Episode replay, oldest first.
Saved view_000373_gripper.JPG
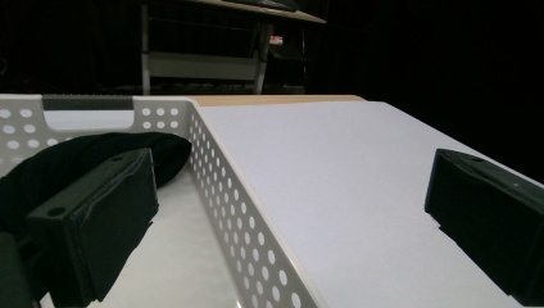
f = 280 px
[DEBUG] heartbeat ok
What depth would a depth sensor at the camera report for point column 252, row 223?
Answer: 7.7 inches
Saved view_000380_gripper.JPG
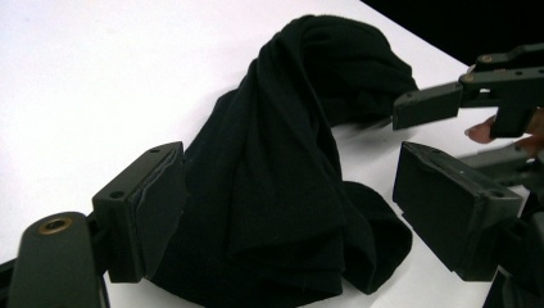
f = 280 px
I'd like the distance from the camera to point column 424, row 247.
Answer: 7.6 inches
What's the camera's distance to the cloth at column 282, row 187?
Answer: 5.3 inches
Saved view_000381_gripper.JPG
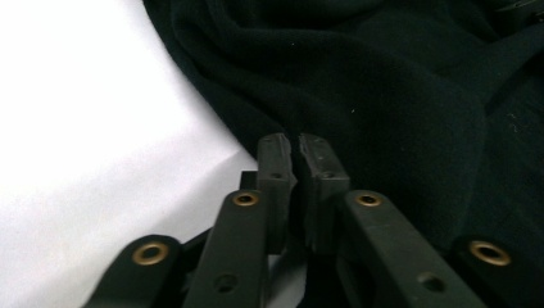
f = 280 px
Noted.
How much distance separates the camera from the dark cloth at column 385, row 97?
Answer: 4.6 inches
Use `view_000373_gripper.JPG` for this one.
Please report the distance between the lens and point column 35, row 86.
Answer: 59.7 inches
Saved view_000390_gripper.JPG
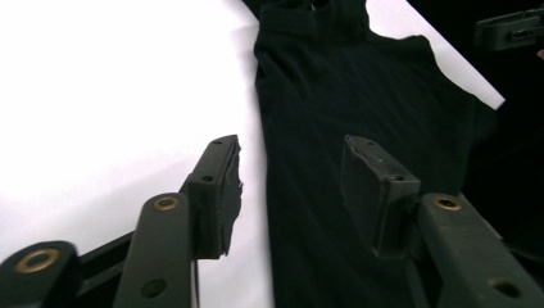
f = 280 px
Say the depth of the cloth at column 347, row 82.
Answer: 10.7 inches
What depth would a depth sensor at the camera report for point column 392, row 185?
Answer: 3.0 inches
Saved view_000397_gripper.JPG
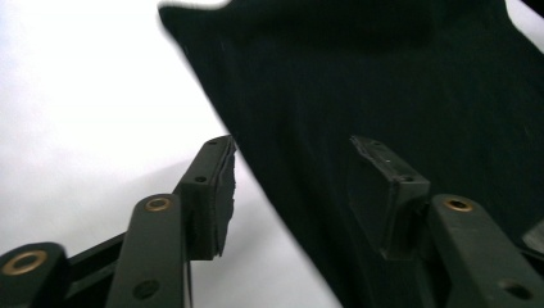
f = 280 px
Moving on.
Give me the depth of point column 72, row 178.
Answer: 6.8 inches
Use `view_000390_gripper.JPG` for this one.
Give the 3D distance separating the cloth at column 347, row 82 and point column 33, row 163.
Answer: 9.7 inches
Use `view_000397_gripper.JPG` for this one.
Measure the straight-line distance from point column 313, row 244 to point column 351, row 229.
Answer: 1.2 inches
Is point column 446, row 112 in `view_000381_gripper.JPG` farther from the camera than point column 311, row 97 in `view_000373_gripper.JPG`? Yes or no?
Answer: No
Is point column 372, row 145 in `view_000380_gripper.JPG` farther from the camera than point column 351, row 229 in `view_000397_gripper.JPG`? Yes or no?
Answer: Yes
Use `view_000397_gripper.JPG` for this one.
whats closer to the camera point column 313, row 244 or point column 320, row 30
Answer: Point column 313, row 244
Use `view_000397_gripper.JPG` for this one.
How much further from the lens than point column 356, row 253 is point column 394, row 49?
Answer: 3.3 inches
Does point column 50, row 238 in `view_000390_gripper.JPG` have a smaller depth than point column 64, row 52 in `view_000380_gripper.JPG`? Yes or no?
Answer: Yes
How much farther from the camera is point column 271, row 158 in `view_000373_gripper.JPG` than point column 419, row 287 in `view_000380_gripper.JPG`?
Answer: 9.1 inches
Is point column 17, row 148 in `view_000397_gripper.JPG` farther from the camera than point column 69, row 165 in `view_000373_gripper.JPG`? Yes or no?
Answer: No
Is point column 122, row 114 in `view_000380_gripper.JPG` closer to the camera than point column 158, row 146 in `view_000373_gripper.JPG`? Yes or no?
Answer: Yes
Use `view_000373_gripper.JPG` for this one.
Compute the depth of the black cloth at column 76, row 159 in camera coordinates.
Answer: 9.0 inches
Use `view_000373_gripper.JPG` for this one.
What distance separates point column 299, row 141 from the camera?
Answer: 18.3 inches
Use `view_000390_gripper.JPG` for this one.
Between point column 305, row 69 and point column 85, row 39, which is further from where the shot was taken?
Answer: Point column 305, row 69
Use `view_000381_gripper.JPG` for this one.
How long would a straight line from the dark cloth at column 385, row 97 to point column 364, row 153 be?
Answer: 1.0 inches
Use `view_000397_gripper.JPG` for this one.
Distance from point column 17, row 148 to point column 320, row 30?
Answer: 9.8 inches
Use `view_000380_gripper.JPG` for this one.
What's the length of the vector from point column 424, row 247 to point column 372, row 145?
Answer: 3.7 inches
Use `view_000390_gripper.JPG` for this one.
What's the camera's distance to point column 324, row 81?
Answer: 10.1 inches
